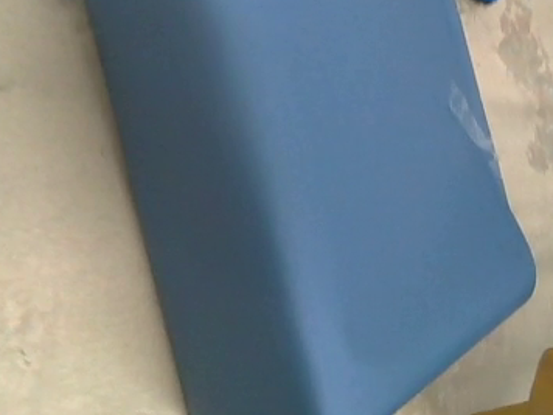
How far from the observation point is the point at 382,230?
8.22 inches

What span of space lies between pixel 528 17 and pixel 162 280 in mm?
435

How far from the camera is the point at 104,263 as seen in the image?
216 mm

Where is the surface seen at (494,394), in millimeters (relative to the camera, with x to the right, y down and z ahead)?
(135, 115, 401)

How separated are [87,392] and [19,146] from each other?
3.42 inches

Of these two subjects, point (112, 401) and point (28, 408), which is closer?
point (28, 408)

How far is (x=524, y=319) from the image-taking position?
44.3 cm

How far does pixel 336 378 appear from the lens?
0.187 meters

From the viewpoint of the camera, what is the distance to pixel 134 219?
22.7 cm

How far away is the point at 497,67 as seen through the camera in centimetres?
46.8

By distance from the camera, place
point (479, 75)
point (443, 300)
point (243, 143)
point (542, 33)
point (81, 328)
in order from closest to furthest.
point (243, 143) → point (81, 328) → point (443, 300) → point (479, 75) → point (542, 33)

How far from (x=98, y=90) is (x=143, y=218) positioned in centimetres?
5.1

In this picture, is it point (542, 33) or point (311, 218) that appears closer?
point (311, 218)

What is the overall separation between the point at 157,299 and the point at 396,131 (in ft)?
0.355

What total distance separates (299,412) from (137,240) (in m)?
0.086

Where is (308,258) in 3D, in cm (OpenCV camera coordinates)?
(0.9, 1.5, 18.5)

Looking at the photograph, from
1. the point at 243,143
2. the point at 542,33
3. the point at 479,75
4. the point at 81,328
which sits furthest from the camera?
the point at 542,33

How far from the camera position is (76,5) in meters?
0.218

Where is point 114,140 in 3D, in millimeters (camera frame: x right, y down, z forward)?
(-62, -25, 224)

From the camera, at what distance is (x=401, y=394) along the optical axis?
20.6cm

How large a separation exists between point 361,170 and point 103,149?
3.70 inches

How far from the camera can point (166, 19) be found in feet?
0.592
